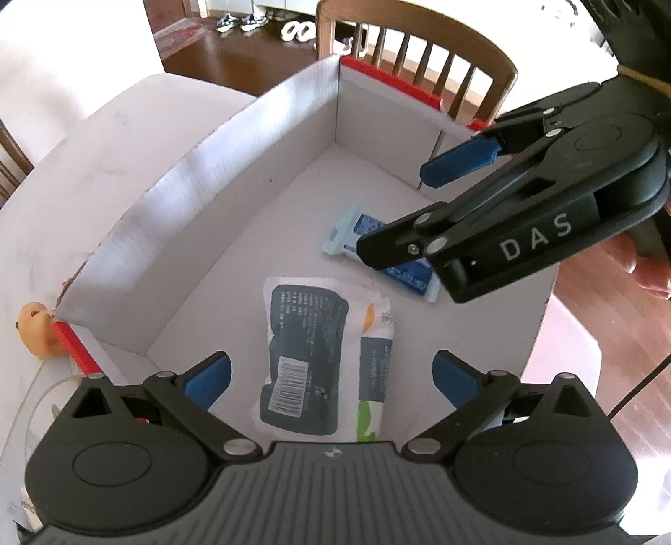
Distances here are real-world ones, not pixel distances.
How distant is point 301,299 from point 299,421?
7.4 cm

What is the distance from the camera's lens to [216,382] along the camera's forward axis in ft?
0.371

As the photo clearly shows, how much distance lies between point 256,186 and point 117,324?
146 mm

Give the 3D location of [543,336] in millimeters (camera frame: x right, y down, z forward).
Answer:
(189, 51, 232)

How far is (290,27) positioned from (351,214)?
221.7 cm

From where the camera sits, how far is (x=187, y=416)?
2.71 inches

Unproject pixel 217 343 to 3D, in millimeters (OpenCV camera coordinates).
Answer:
(-84, 46, 214)

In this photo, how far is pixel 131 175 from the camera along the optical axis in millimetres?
281

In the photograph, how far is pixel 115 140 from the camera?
302 mm

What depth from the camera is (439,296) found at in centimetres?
24.0

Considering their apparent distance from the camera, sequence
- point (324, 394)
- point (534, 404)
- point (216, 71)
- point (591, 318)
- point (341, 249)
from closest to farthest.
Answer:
point (534, 404), point (324, 394), point (341, 249), point (591, 318), point (216, 71)

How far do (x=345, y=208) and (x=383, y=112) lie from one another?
0.090 meters

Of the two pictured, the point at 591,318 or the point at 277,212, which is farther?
the point at 591,318

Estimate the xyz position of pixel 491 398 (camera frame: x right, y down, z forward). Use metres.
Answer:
(0.045, 0.034, 0.076)

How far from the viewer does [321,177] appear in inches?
10.99

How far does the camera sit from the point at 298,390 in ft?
0.570

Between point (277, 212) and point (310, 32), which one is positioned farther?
point (310, 32)

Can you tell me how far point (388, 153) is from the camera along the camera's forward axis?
0.864 feet

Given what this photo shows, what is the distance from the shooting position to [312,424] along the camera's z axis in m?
0.170

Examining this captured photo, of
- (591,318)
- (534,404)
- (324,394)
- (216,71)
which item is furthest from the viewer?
(216,71)

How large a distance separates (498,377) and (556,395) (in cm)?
2.2

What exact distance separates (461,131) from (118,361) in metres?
0.284
